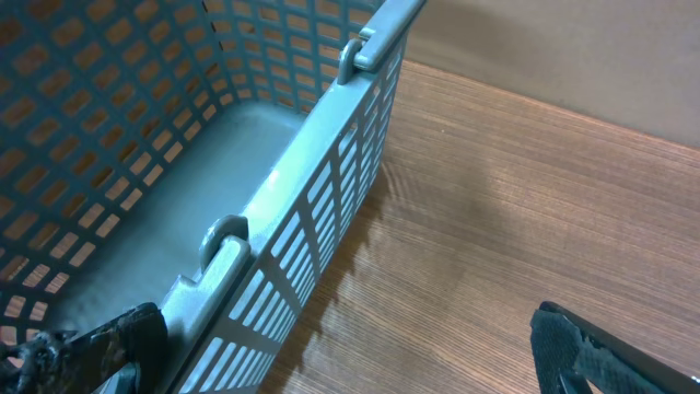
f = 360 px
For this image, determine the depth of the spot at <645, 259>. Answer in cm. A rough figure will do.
38 centimetres
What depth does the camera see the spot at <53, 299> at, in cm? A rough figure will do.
35 centimetres
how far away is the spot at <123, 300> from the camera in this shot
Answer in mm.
362 millimetres
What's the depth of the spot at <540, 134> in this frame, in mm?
474 millimetres
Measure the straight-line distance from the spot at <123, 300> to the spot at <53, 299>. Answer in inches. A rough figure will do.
3 inches
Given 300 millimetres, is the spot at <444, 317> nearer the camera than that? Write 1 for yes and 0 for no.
0
